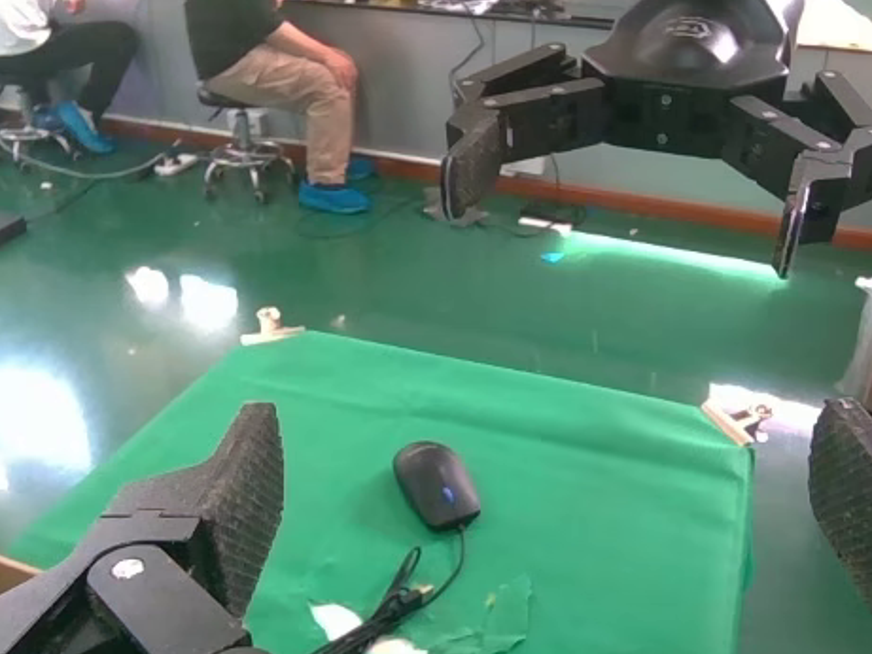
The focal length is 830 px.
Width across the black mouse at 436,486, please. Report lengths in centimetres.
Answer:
6.1 cm
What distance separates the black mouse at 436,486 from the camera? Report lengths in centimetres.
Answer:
73.6 cm
